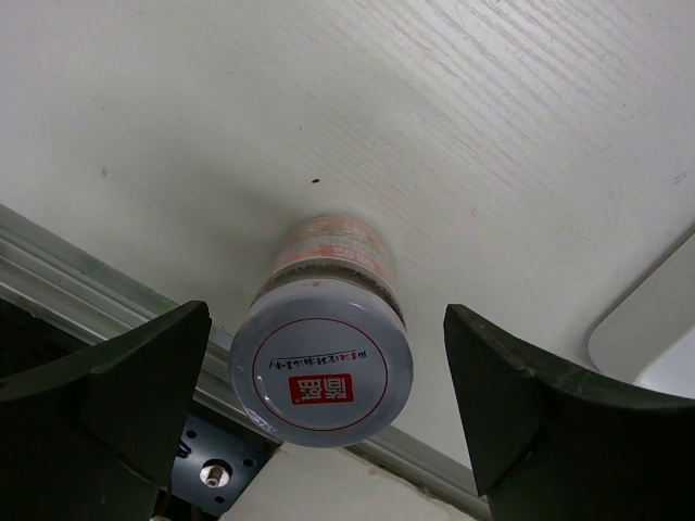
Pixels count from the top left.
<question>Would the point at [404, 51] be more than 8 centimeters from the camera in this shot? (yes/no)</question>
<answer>Yes</answer>
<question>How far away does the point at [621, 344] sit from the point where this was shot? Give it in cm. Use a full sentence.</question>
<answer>The distance from the camera to the point at [621, 344] is 21.0 centimeters.</answer>
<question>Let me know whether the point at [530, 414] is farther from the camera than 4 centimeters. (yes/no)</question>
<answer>Yes</answer>
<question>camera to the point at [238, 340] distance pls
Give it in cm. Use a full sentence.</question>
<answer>From the lens, the point at [238, 340] is about 13.4 centimeters away.</answer>
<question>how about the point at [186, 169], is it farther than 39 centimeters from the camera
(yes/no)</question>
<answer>No</answer>
